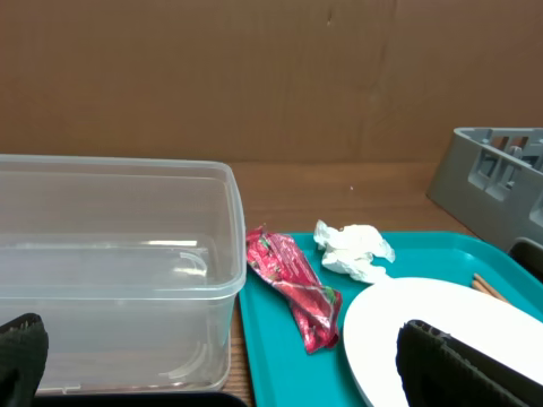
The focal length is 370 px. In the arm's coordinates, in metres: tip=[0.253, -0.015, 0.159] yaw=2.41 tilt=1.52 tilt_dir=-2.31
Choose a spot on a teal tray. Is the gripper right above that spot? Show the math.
Teal tray: at (299, 379)
Going straight down, the gripper lands: below the picture
Error right in the picture: about 0.068 m
Error up in the picture: about 0.110 m
Picture right, in the arm's axes = (cos(yaw), sin(yaw)) = (cos(2.41), sin(2.41)) = (-0.744, 0.668)
Picture up, in the arm's axes = (-sin(yaw), cos(yaw)) = (-0.668, -0.744)
Move = error right * picture right + error up * picture up = 0.068 * (-0.744, 0.668) + 0.110 * (-0.668, -0.744) = (-0.124, -0.036) m
Goal = tip + move = (0.253, -0.015) + (-0.124, -0.036) = (0.129, -0.051) m
Length of the move = sqrt((-0.124)^2 + (-0.036)^2) = 0.129 m
Lined up (within 0.02 m)? 0.129 >= 0.02, so no
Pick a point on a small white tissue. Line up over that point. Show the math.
Small white tissue: at (354, 243)
Going straight down, the gripper lands: below the picture
Error right in the picture: about 0.145 m
Error up in the picture: about 0.247 m
Picture right, in the arm's axes = (cos(yaw), sin(yaw)) = (cos(2.41), sin(2.41)) = (-0.744, 0.668)
Picture up, in the arm's axes = (-sin(yaw), cos(yaw)) = (-0.668, -0.744)
Move = error right * picture right + error up * picture up = 0.145 * (-0.744, 0.668) + 0.247 * (-0.668, -0.744) = (-0.273, -0.087) m
Goal = tip + move = (0.253, -0.015) + (-0.273, -0.087) = (-0.020, -0.102) m
Length of the move = sqrt((-0.273)^2 + (-0.087)^2) = 0.287 m
Already lined up (within 0.02 m)? 0.287 >= 0.02, so no
